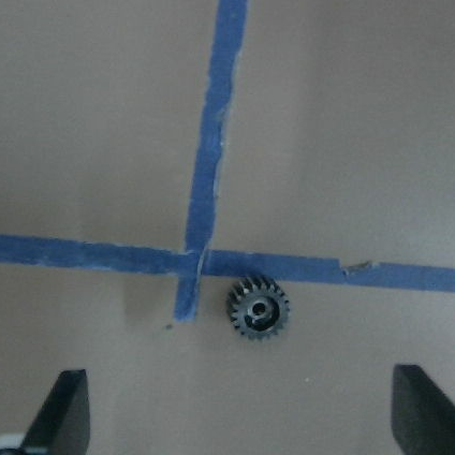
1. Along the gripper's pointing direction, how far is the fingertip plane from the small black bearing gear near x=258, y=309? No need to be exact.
Close to 23 millimeters.
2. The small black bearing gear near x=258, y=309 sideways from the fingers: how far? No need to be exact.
Roughly 9 millimeters right.
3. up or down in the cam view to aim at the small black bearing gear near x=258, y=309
Go up.
